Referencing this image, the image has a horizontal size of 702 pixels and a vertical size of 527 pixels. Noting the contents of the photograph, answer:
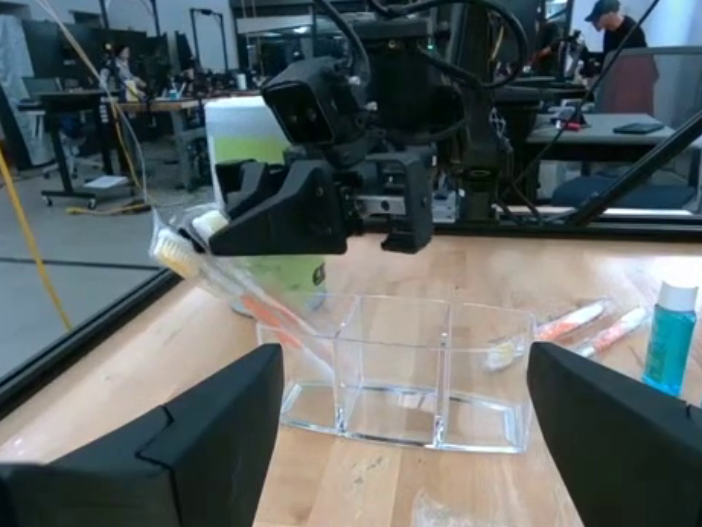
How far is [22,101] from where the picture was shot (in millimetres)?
3726

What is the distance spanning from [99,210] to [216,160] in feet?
12.404

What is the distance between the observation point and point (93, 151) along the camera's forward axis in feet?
13.595

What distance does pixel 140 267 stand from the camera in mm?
2698

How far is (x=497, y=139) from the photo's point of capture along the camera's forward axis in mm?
686

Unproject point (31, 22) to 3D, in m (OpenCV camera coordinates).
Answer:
(-2.316, -1.748, 3.600)

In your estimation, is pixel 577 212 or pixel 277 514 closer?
pixel 277 514

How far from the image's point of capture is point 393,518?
28.6cm

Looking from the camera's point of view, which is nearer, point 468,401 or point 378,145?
point 378,145

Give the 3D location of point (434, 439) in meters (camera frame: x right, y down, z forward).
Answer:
(0.059, 0.124, 0.345)

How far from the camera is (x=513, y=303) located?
0.528 metres

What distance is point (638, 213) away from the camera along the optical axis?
717 mm

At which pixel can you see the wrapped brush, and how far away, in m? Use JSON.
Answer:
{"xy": [239, 291], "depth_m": 0.299}

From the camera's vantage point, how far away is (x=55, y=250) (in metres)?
3.015

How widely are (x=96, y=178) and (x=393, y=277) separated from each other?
13.886 feet

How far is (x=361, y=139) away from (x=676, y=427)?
284 millimetres

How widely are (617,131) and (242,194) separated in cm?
104.8

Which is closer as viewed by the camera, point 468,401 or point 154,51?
point 468,401
